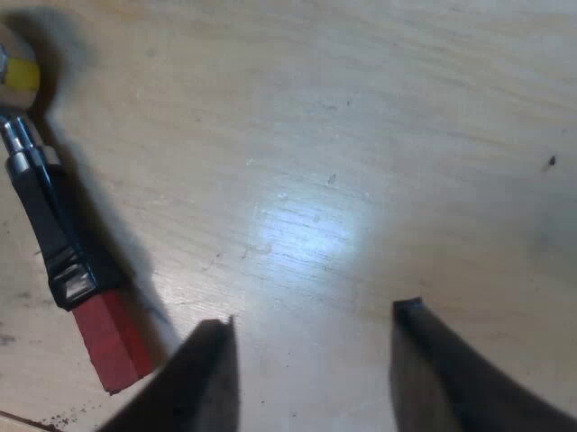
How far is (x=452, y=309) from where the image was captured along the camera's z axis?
263 mm

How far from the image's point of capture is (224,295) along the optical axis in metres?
0.28

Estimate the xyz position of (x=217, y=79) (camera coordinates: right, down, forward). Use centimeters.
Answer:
(-4.0, -7.4, 28.0)

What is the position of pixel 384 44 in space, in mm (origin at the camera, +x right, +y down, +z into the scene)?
(42, -87, 263)

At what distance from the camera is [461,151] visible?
258mm

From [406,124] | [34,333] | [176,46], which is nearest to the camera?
[406,124]

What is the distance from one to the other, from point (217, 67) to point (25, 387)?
20.7 centimetres

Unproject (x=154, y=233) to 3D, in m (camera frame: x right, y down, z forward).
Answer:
(-0.075, 0.004, 0.291)

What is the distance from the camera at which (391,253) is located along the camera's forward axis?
26.7 cm

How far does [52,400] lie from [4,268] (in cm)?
7.8

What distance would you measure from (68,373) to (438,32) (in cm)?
26.1

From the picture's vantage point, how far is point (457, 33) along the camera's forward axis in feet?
0.84

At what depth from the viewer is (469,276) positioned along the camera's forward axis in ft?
0.85

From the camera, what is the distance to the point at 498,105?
0.26 meters

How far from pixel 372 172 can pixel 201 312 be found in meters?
0.11

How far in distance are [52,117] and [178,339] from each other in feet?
0.45

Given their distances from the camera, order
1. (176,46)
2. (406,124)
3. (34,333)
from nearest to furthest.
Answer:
(406,124), (176,46), (34,333)

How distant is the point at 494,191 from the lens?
0.26 metres

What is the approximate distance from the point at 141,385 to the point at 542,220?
21.8 cm

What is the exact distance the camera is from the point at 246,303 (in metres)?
0.28

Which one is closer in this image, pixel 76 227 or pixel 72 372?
pixel 76 227

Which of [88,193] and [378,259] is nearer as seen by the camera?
[378,259]

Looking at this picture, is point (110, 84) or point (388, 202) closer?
point (388, 202)
